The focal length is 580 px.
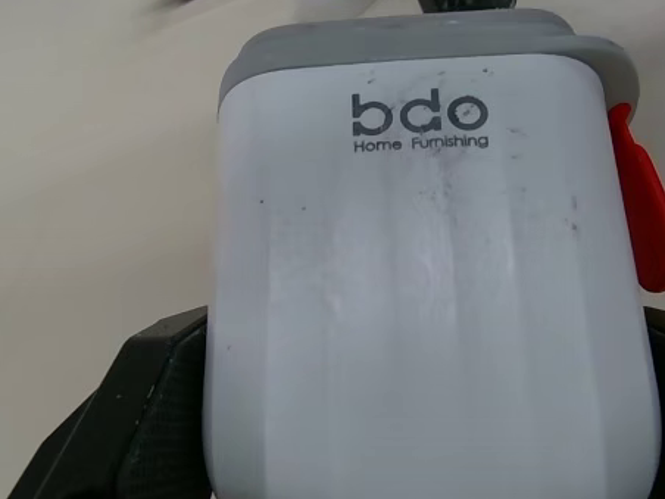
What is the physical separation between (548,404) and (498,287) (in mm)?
15

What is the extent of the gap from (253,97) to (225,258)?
0.082 feet

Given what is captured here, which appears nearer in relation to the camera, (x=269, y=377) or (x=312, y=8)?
(x=269, y=377)

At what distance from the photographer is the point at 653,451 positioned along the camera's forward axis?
6.7 centimetres

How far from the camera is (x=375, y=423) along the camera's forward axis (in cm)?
6.7

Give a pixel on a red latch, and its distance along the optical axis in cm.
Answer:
(648, 217), 8.3 cm

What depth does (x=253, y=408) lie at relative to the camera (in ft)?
0.228

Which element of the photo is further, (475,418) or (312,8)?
(312,8)

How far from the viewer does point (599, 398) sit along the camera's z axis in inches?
2.57

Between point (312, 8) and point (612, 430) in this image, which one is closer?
point (612, 430)

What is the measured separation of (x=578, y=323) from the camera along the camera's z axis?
0.225ft

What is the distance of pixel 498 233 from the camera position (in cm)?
7.3

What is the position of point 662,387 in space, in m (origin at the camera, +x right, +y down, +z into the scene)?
(0.045, 0.019, 0.074)

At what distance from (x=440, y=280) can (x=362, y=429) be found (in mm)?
21

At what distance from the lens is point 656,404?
6.9 centimetres

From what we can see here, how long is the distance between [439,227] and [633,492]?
0.040m

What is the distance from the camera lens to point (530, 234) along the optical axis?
0.073 metres

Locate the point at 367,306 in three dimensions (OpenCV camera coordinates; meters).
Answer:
(0.004, 0.007, 0.072)
